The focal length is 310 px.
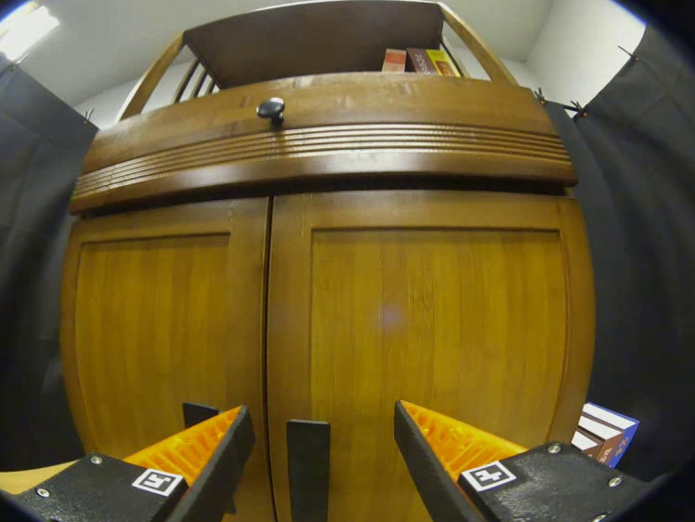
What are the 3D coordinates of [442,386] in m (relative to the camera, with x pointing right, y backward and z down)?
(0.075, -0.202, 0.107)

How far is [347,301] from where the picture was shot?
0.732ft

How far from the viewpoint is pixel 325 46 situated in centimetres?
54.3

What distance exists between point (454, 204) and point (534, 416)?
0.717 feet

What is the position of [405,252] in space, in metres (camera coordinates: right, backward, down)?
(0.045, -0.228, -0.007)

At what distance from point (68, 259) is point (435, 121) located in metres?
0.44

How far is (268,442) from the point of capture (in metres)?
0.20

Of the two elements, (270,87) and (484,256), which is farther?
(270,87)

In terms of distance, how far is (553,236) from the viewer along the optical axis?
0.22 metres

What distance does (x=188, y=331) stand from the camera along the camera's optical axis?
0.23m

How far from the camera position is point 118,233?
0.25m

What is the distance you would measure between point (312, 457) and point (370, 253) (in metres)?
0.18

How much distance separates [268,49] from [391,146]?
0.60 meters

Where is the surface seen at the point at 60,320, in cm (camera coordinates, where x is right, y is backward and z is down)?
(-34.6, -22.9, 8.1)

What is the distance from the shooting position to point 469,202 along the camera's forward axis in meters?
0.23

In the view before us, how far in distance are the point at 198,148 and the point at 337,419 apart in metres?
0.31

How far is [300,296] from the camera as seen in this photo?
227 mm

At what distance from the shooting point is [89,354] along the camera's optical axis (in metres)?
0.22

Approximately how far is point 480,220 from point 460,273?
0.175ft

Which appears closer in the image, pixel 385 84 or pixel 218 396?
pixel 218 396

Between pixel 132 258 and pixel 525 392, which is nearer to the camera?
pixel 525 392
